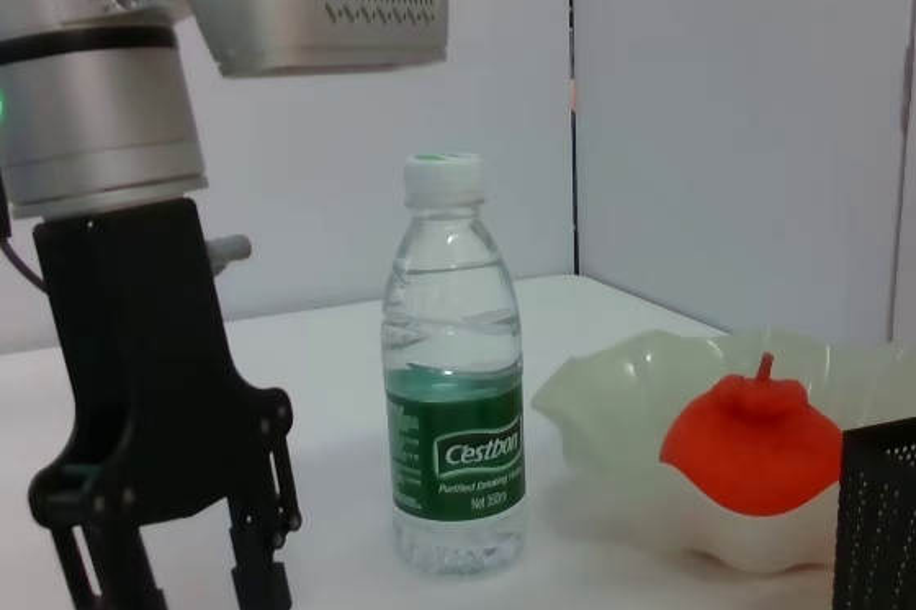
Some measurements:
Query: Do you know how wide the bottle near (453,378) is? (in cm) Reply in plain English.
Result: 5.7 cm, roughly.
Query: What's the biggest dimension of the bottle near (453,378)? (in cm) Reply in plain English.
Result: Roughly 17.7 cm at its longest.
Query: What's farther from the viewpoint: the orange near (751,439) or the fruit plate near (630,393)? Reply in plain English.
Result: It's the fruit plate.
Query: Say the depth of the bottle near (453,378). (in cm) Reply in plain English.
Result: Somewhere near 40.0 cm.
